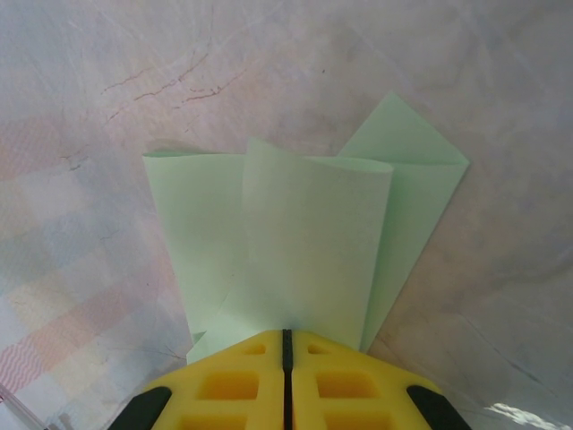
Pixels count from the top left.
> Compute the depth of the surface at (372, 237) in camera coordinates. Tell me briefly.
The surface at (372, 237) lies at roughly 66 mm from the camera.
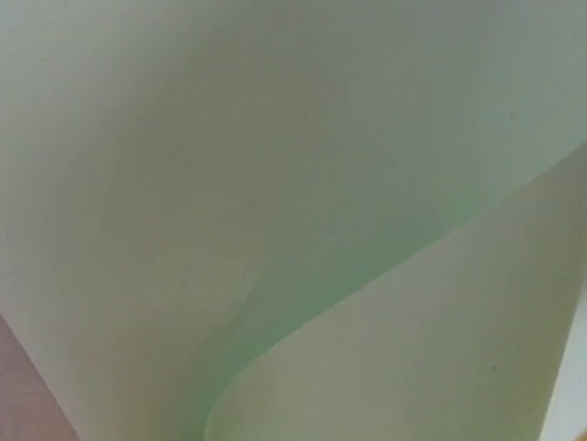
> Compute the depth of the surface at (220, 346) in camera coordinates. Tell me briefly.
The surface at (220, 346) lies at roughly 89 mm from the camera.
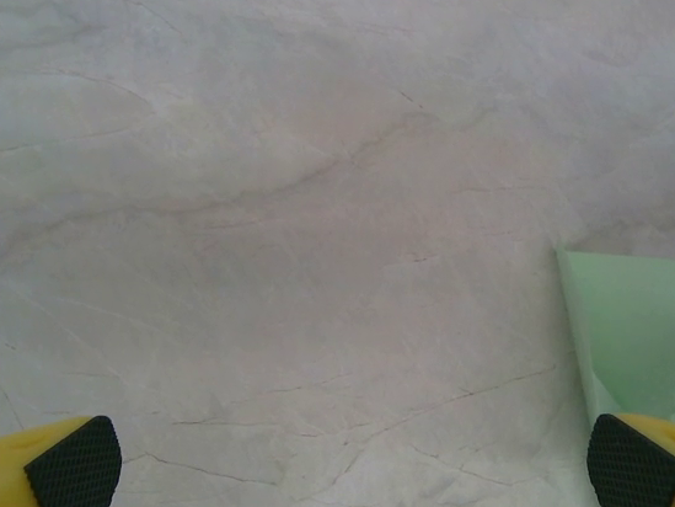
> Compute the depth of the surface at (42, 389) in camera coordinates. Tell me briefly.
The surface at (42, 389) lies at roughly 211 mm from the camera.
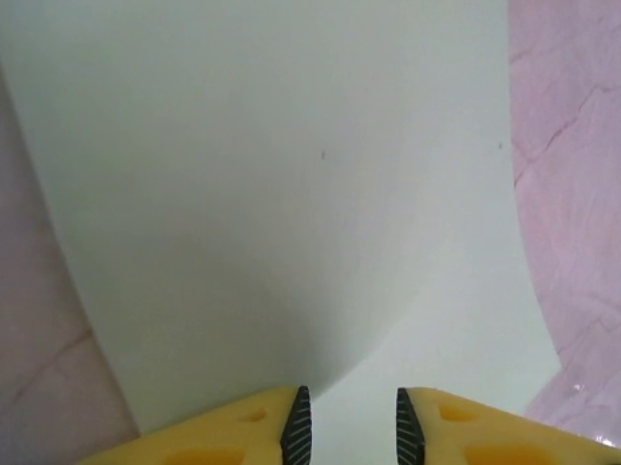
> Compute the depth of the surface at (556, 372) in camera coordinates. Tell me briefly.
The surface at (556, 372) lies at roughly 167 mm from the camera.
